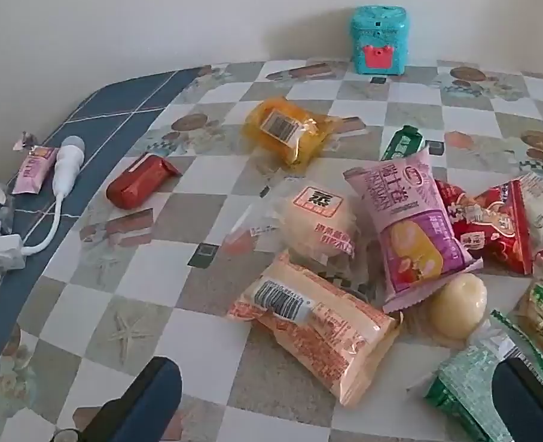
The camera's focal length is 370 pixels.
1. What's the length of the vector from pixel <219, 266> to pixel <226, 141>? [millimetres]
Around 182 mm, point to point.
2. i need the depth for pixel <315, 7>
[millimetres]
Pixel <315, 7> sits about 499 mm away.
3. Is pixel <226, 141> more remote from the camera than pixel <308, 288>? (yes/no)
Yes.
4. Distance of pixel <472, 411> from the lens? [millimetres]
Roughly 147 mm from the viewpoint.
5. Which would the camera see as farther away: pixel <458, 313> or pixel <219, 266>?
Pixel <219, 266> is farther.
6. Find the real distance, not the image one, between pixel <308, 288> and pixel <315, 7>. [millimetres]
It comes to 471 mm.
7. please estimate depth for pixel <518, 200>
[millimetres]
Depth: 235 mm.
